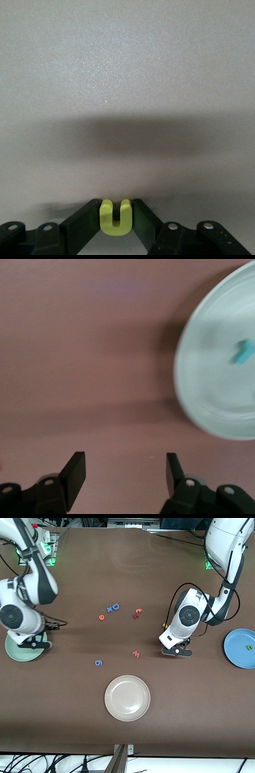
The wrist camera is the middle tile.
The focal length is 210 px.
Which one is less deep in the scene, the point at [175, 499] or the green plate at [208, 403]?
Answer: the point at [175, 499]
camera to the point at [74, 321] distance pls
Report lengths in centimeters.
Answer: around 21.5 cm
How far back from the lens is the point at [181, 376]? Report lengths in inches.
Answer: around 8.6 in
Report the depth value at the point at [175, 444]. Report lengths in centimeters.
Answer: around 28.1 cm
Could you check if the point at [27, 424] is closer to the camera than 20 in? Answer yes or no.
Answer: yes
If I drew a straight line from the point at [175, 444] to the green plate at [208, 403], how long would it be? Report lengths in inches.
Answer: around 3.1 in
